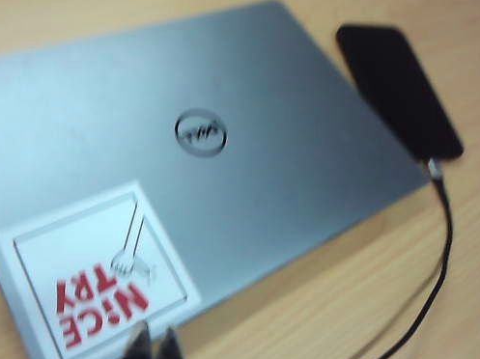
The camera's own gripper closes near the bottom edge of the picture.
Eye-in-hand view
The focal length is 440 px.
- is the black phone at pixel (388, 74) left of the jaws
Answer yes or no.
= no
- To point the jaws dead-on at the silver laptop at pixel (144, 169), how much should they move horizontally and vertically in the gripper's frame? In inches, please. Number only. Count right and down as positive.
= [-1.2, 2.6]
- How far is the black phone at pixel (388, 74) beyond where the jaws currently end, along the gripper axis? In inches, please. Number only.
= 14.2
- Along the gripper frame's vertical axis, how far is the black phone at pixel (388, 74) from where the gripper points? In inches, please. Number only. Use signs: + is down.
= 1.9
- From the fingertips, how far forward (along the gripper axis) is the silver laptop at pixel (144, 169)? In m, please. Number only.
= 0.198
